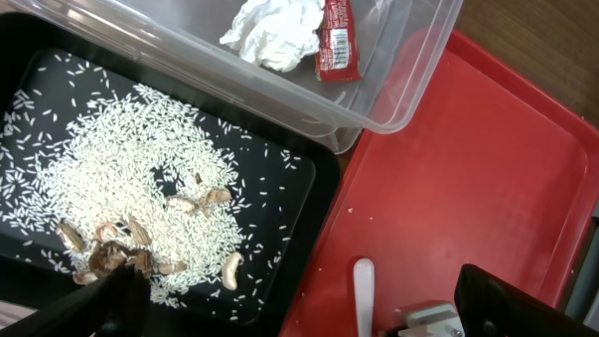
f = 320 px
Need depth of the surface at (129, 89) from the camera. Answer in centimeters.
26.4
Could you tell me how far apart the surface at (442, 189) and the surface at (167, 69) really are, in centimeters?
29.0
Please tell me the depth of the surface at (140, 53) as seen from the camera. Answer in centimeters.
26.4
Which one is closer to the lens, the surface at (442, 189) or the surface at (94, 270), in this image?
surface at (94, 270)
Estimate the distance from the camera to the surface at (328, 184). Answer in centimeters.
28.7
